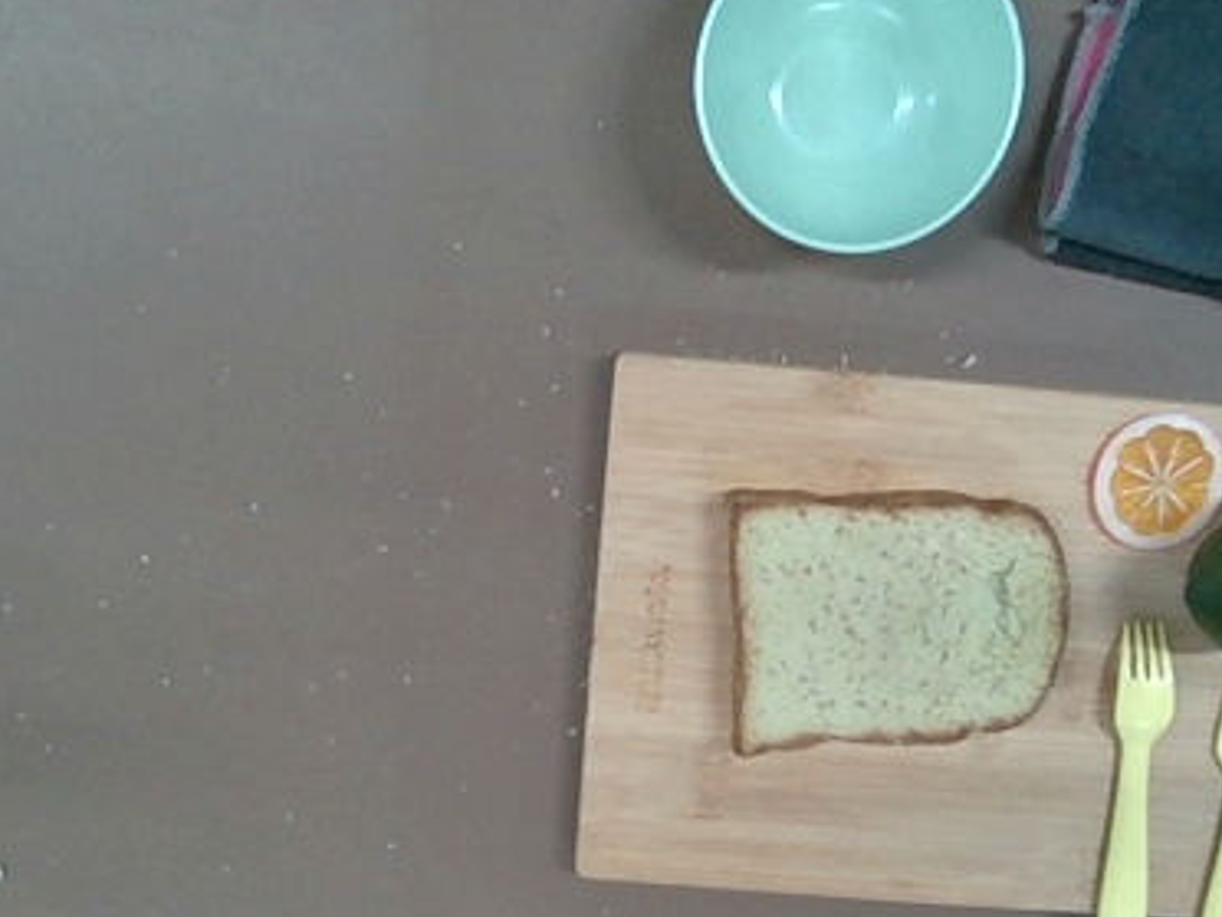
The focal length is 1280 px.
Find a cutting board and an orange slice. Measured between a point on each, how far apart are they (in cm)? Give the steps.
Cutting board: pixel (993, 820), depth ≈ 58.0 cm
Orange slice: pixel (1161, 478), depth ≈ 53.3 cm
Offset across the image ≈ 16.2 cm
Depth offset = 58.0 − 53.3 = 4.7 cm
Total distance = √(offset across the image² + depth offset²) = √(16.2² + 4.7²) = 16.9 cm
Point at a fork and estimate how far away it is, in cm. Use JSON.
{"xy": [1144, 698], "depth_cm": 55.2}
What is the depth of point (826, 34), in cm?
49.0
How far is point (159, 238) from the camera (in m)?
0.523
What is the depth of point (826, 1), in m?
0.483
